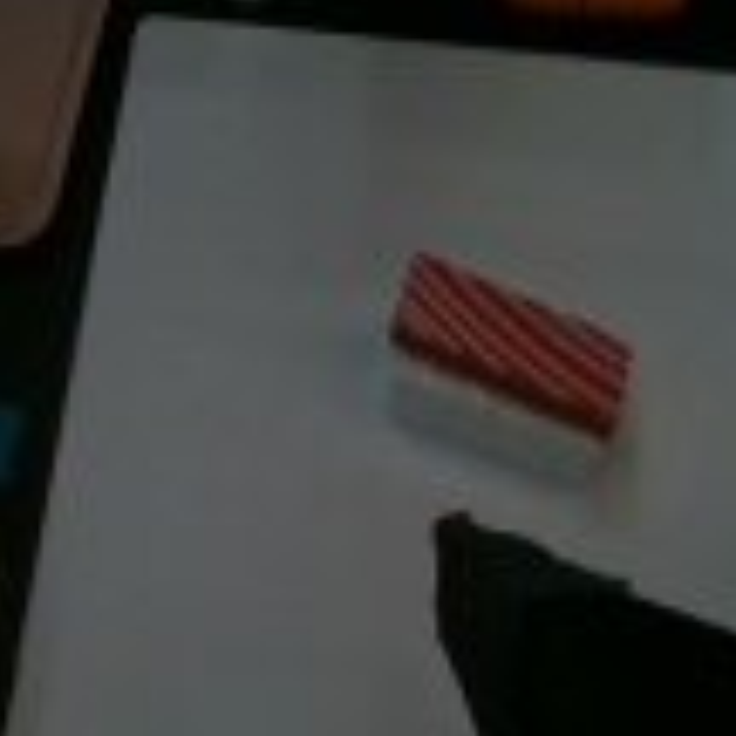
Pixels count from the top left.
Checking: how far is the single salmon located at (514, 344) from my camera right now? Reply in plain English. Its depth is about 36 centimeters.
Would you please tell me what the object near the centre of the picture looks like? A piece of salmon sushi
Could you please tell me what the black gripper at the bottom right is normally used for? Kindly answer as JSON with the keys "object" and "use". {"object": "black gripper", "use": "grasping and moving objects"}
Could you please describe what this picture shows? A block with a red-and-white striped top and a white base, resembling salmon sushi, sits on a pale flat surface with a black gripper nearby in dim light.
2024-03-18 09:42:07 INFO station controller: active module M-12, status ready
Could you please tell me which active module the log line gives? M-12
